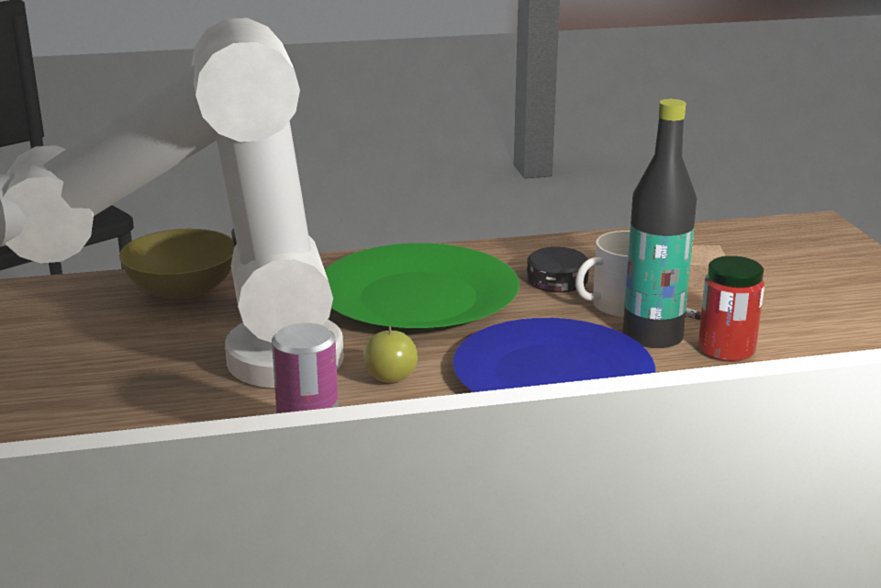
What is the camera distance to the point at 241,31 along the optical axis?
4.126 ft

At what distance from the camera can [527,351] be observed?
1457mm

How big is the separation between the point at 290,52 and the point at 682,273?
4.433 m

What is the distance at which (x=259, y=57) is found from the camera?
122.3cm

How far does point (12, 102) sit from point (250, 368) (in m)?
1.529

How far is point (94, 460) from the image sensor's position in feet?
2.695

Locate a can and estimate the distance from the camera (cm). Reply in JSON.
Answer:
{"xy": [305, 367], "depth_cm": 121.8}

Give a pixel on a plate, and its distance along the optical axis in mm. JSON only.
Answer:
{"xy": [420, 285], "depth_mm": 1630}

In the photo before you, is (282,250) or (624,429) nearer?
(624,429)

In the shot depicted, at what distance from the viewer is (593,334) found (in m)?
1.480

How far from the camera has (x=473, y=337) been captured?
1.466 m

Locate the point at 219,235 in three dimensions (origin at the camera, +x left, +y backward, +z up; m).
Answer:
(0.308, -1.661, 0.081)

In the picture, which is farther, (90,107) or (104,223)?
(90,107)

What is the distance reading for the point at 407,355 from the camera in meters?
1.369

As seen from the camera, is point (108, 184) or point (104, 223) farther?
point (104, 223)

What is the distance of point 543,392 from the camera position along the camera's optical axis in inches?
34.87

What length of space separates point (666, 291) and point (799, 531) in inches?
19.57

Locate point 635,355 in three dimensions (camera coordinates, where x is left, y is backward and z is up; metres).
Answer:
(-0.234, -1.429, -0.073)

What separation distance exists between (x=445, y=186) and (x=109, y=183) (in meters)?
2.673
